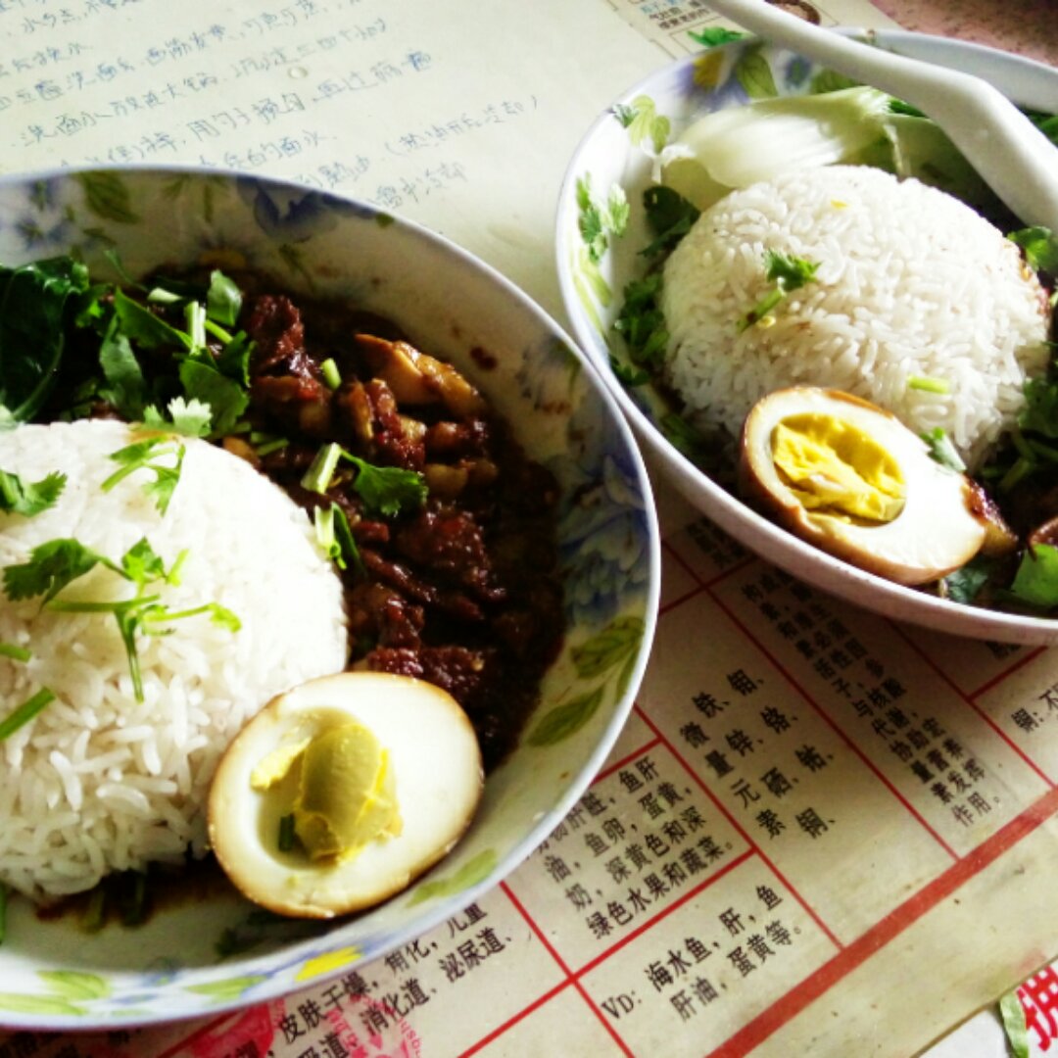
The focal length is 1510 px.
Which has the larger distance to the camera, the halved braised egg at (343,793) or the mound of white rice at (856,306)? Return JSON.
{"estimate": "mound of white rice"}

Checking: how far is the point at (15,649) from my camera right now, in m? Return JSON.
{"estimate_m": 0.279}

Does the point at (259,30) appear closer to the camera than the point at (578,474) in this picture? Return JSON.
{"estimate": false}

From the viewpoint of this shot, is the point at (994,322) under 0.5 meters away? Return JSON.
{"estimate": true}

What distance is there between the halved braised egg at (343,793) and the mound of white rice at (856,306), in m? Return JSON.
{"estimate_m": 0.177}

